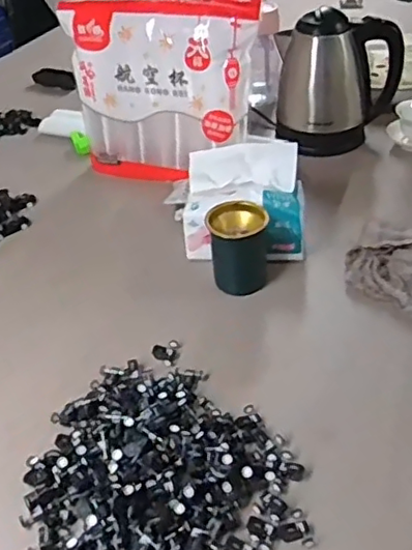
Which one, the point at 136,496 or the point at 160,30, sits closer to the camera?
the point at 136,496

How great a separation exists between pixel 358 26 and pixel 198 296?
53.2 cm

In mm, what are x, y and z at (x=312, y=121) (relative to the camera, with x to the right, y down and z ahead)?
(181, -262, 1013)

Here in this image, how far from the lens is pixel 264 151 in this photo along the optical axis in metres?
0.823

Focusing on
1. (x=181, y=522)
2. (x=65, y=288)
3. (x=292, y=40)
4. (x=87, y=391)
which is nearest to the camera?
(x=181, y=522)

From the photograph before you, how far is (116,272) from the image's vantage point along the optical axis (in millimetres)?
838

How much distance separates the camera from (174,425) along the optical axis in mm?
587

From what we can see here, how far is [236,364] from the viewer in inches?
27.13

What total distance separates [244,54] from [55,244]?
1.292ft

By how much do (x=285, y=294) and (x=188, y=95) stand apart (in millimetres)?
340

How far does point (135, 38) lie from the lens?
887 millimetres

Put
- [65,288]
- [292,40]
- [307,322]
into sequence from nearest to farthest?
1. [307,322]
2. [65,288]
3. [292,40]

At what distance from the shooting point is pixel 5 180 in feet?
3.392

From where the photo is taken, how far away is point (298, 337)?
0.729 meters

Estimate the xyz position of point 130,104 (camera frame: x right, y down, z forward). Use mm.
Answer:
(-116, -266, 935)

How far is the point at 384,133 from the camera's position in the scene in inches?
40.67

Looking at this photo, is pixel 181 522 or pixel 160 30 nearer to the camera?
pixel 181 522

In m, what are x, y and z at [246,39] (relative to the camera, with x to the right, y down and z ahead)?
(0.059, -0.340, 0.857)

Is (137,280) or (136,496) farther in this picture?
(137,280)

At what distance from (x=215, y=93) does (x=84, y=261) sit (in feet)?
1.020

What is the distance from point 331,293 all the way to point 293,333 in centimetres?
8.3

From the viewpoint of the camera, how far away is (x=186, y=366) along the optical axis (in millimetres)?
692

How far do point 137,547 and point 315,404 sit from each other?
0.229 m
